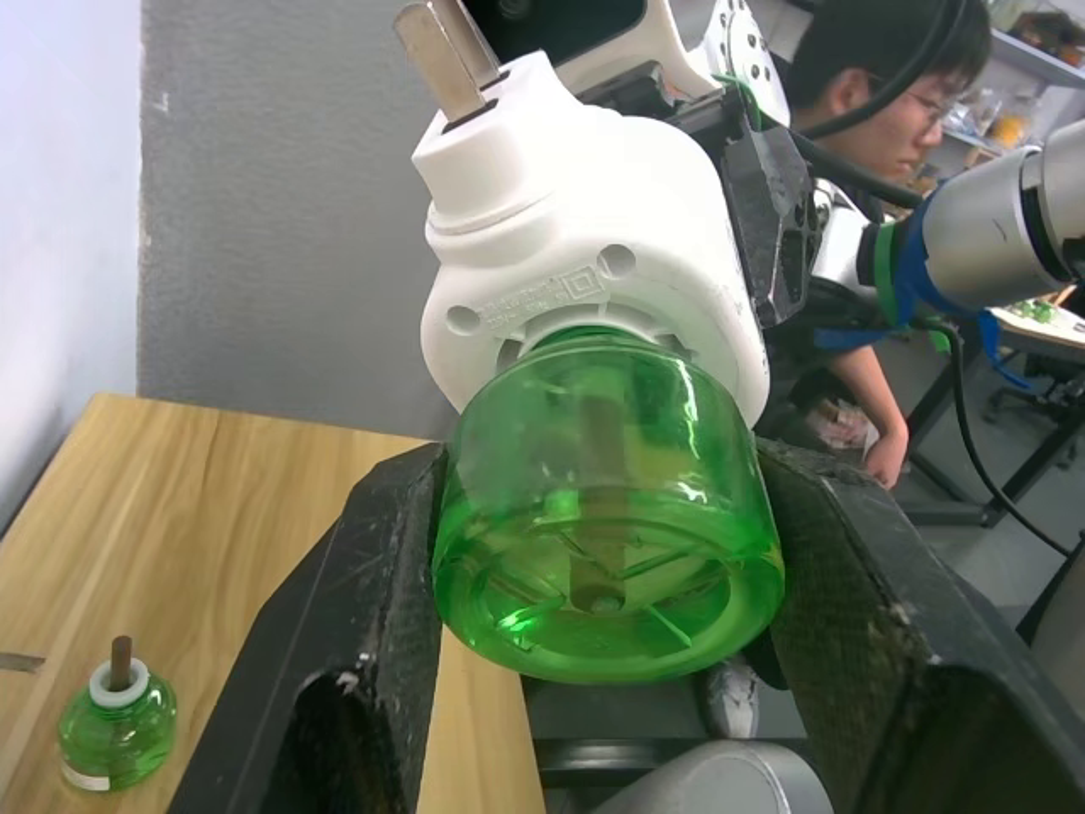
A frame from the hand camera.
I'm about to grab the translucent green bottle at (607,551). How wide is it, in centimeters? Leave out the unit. 3.9
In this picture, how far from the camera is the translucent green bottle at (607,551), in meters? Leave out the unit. 0.077
